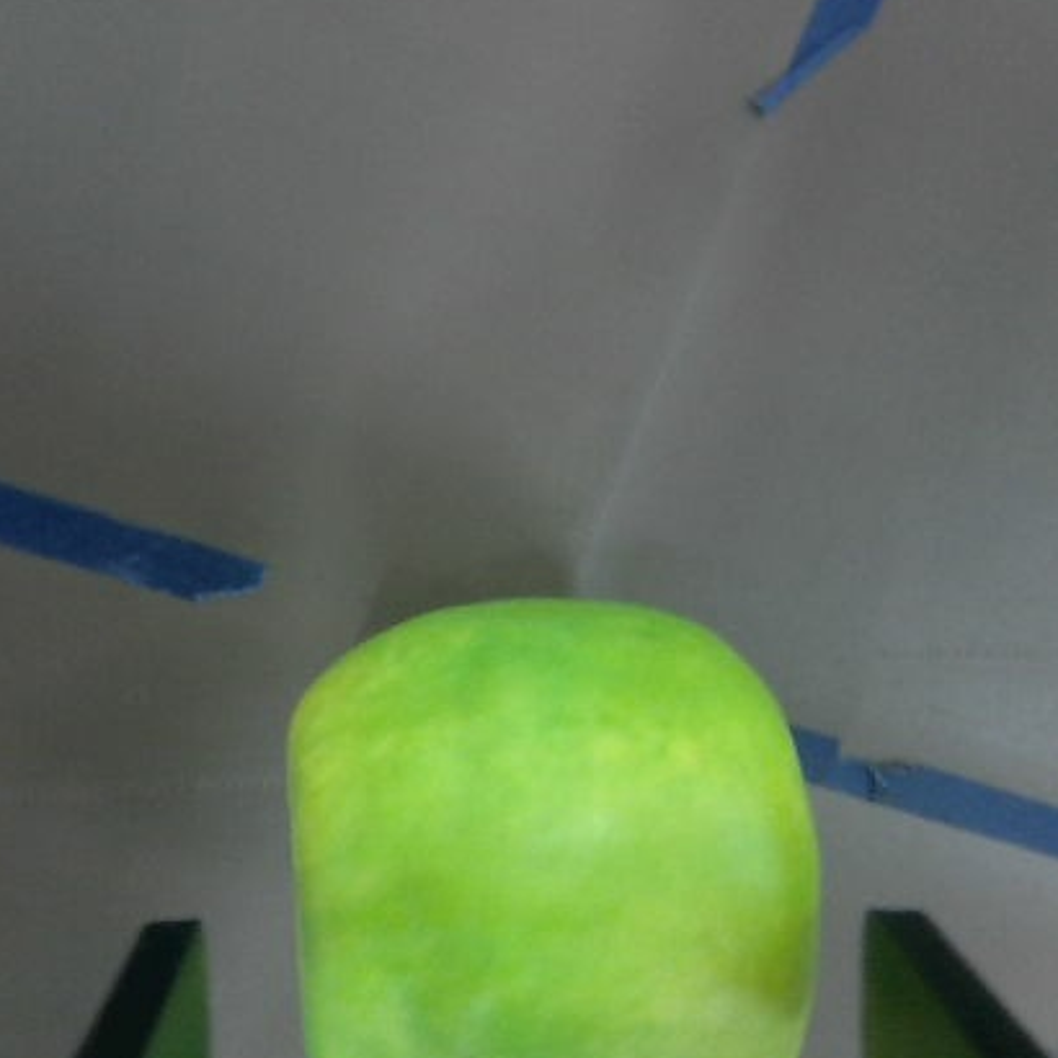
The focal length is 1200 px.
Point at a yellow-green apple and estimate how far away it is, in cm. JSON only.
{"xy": [553, 907], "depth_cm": 14.6}
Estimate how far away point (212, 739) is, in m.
0.206
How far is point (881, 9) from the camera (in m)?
0.186
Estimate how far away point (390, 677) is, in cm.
16.0
